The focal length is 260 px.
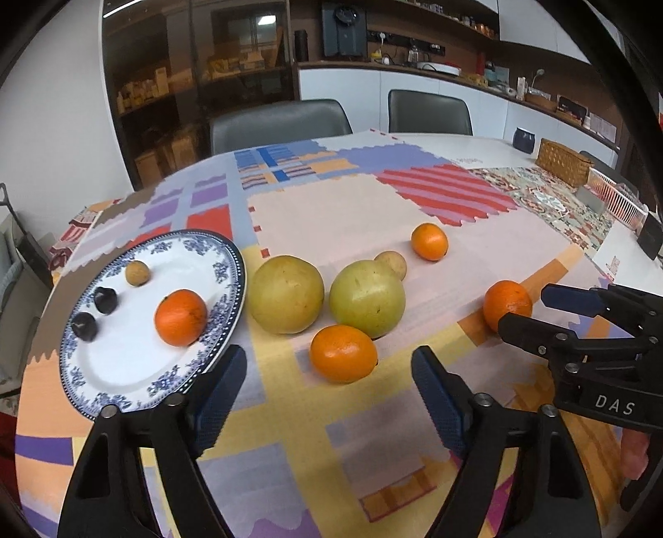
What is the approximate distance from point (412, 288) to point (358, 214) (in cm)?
12.0

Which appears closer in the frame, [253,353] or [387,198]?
[253,353]

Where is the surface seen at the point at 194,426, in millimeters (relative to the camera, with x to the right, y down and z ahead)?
(-42, 45, 62)

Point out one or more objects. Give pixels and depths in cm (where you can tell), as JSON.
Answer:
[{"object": "orange", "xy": [181, 317], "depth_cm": 14.2}, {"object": "wicker basket", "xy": [563, 162]}, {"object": "small tan fruit", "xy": [392, 262]}, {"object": "blue-patterned plate", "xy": [174, 382], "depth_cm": 12.9}]

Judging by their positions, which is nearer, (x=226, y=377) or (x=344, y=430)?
(x=226, y=377)

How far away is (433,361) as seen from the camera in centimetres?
9.5

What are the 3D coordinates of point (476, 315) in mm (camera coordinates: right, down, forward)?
(113, 26, 170)

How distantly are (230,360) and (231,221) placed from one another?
226mm

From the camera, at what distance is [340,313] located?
0.485 ft

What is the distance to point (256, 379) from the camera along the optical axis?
0.475 ft

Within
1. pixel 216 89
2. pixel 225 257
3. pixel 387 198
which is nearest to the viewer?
pixel 225 257

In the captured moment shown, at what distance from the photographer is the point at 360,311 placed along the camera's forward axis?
0.142m

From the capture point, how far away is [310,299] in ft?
0.492

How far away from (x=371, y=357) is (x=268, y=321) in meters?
0.063

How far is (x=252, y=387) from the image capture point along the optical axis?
14.0 centimetres

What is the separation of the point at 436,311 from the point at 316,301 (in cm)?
9.1

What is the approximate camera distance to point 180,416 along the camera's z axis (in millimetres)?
62

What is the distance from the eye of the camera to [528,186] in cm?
37.4
